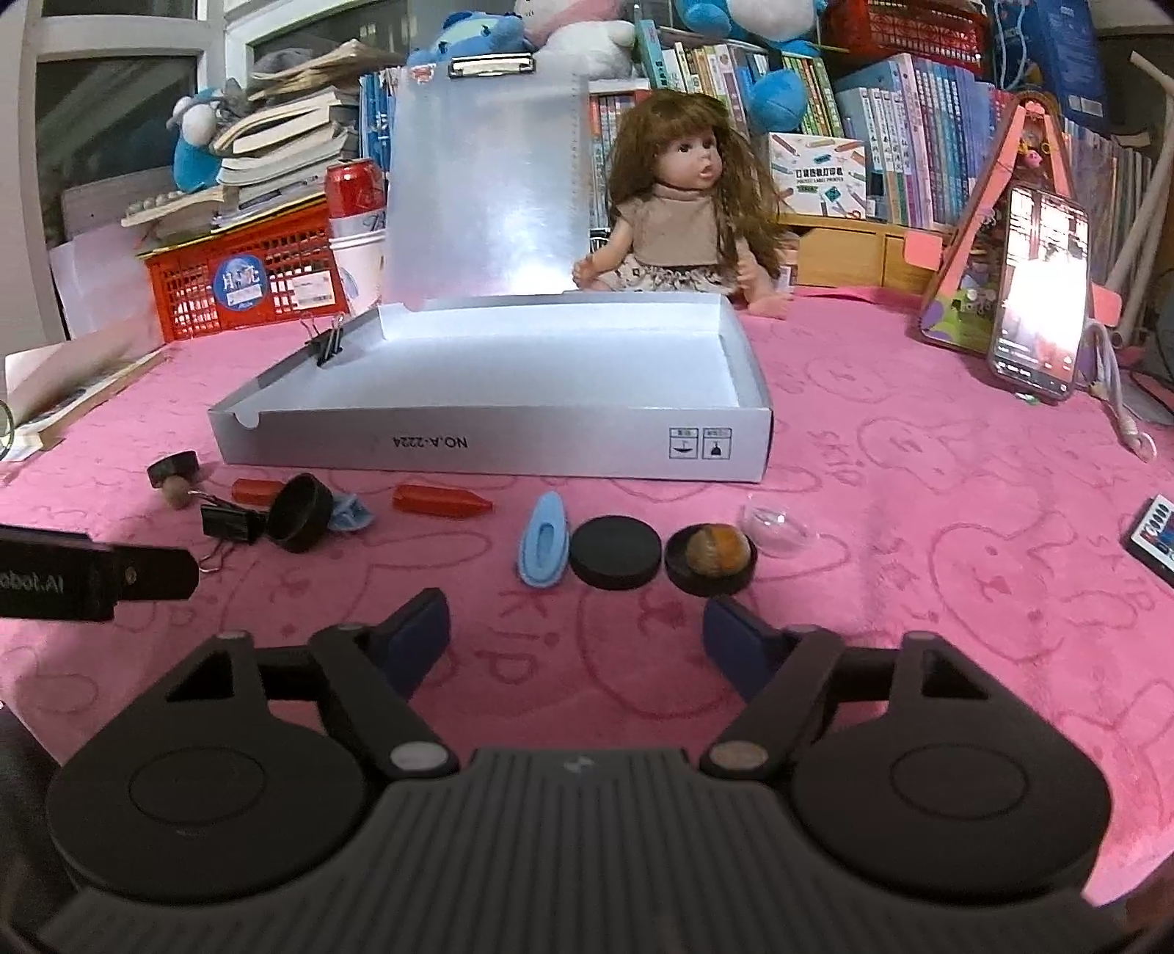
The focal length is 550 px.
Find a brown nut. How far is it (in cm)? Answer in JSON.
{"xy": [709, 558], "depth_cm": 17.8}
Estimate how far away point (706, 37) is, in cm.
50.1
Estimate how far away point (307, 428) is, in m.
0.257
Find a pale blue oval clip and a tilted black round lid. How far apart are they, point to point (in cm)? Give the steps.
Pale blue oval clip: at (545, 540), depth ≈ 19.6 cm
Tilted black round lid: at (299, 512), depth ≈ 21.1 cm
Offset across the image ≈ 10.7 cm
Depth offset = 21.1 - 19.6 = 1.5 cm
Straight-line distance = √(offset across the image² + depth offset²) = √(10.7² + 1.5²) = 10.8 cm
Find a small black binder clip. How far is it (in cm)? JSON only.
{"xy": [332, 346], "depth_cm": 38.7}
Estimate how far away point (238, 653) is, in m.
0.074
